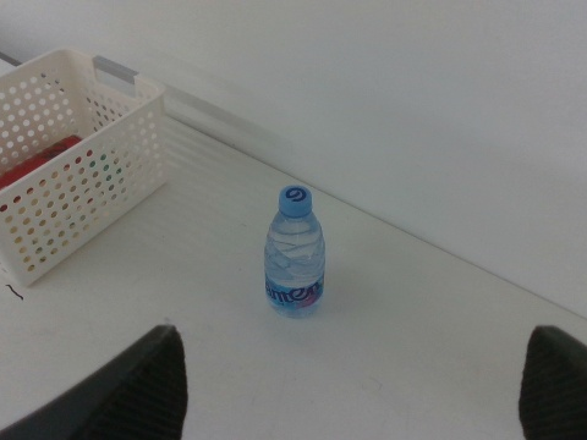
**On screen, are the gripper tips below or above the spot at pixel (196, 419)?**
Above

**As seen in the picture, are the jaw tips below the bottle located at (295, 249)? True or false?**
True

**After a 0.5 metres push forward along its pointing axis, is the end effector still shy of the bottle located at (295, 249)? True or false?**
False

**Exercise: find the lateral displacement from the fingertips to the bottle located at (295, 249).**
Left 0.035 metres

